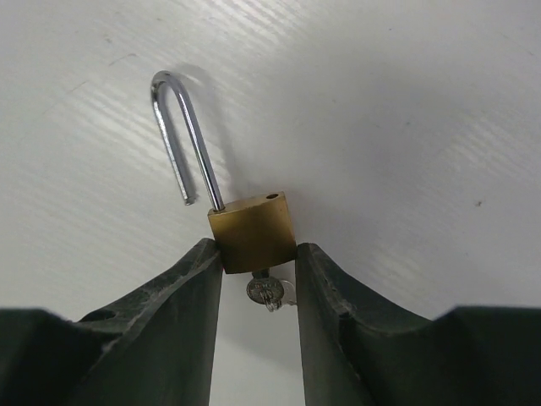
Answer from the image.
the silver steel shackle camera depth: 14.9 centimetres
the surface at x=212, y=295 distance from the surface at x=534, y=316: 9.4 centimetres
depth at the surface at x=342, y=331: 6.4 centimetres
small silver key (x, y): x=265, y=292
